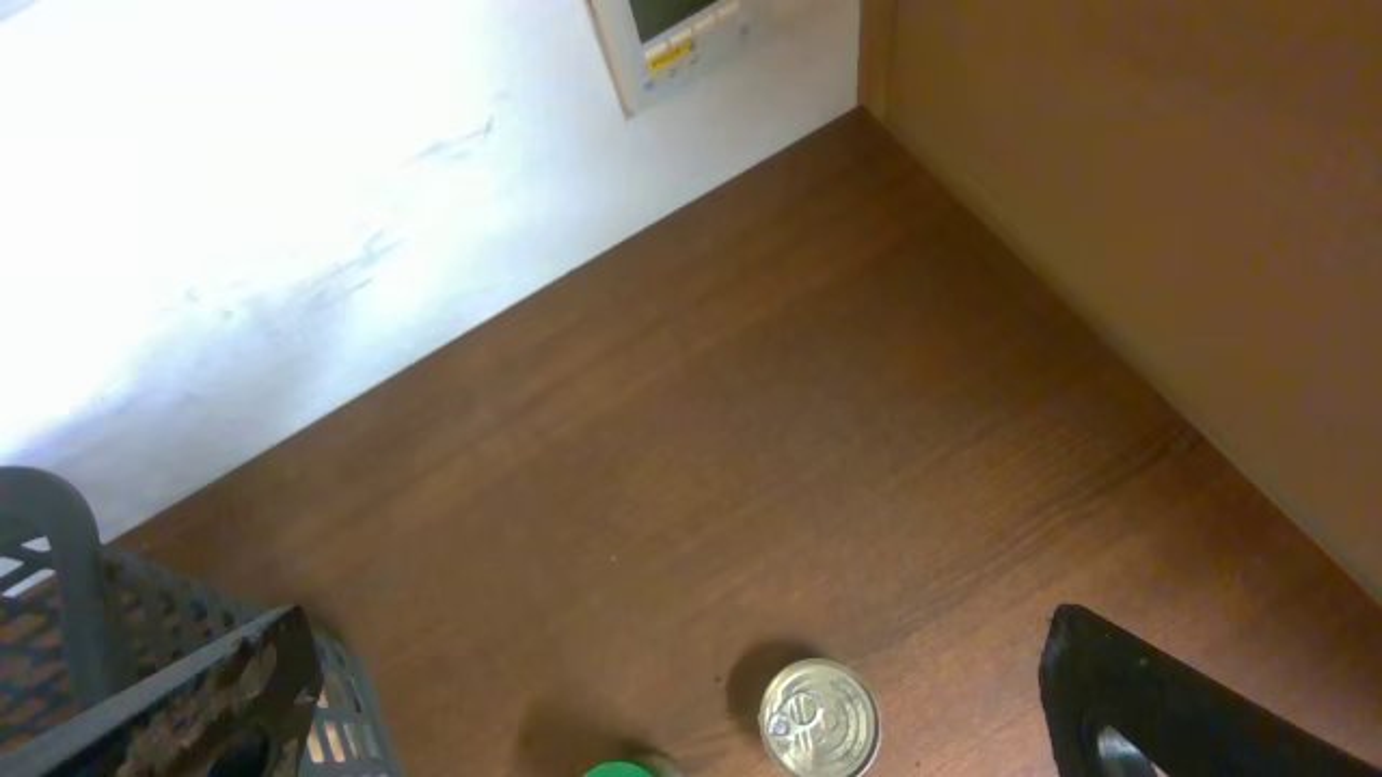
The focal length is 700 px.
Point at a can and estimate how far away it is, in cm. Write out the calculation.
Location: (821, 715)
Opposite edges: (759, 717), (877, 717)
Size in the image = 877 - 759 = 118 px
Real size ≈ 7.5 cm
Depth = focal length * real size / size in the image = 700 * 7.5 / 118 = 44.5 cm
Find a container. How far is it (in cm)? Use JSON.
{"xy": [130, 646], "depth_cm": 29.9}
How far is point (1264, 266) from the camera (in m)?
0.40
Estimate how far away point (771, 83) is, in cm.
60.6
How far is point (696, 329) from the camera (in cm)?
61.5
